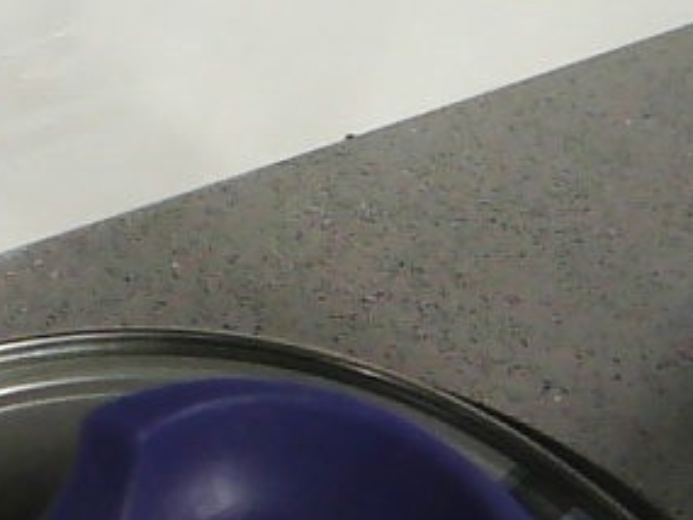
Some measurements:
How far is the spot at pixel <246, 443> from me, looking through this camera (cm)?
Around 12.6 centimeters
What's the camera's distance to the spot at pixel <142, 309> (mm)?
Around 414 millimeters
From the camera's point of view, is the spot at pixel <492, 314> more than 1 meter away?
No
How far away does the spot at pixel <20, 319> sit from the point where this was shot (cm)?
Around 40.1 centimeters
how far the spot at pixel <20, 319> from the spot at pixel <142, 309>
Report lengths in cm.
Around 4.1 centimeters
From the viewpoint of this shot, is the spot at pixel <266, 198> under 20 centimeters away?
No
